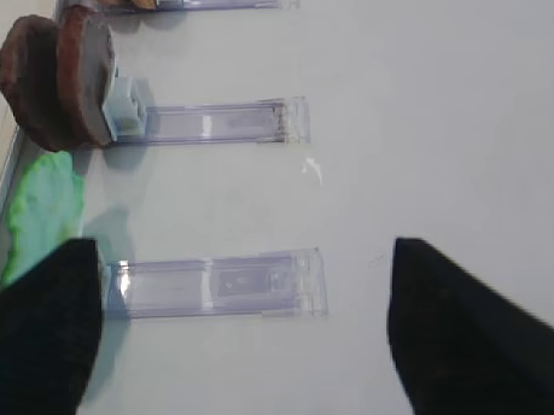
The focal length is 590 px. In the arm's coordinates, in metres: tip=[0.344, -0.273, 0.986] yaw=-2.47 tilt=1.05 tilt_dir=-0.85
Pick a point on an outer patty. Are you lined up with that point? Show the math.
Outer patty: at (27, 80)
Going straight down, the gripper lands: below the picture
Offset right in the picture ≈ -0.141 m
Offset up in the picture ≈ 0.200 m
Picture right, in the arm's axes = (cos(yaw), sin(yaw)) = (cos(-2.47), sin(-2.47)) = (-0.783, -0.622)
Picture up, in the arm's axes = (-sin(yaw), cos(yaw)) = (0.622, -0.783)
Move = offset right · picture right + offset up · picture up = -0.141 · (-0.783, -0.622) + 0.200 · (0.622, -0.783) = (0.235, -0.069) m
New position = tip + move = (0.344, -0.273) + (0.235, -0.069) = (0.579, -0.342) m
Distance to move = √(0.235² + (-0.069)²) = 0.245 m
Lined up (within 0.02 m)? 0.245 ≥ 0.02, so no
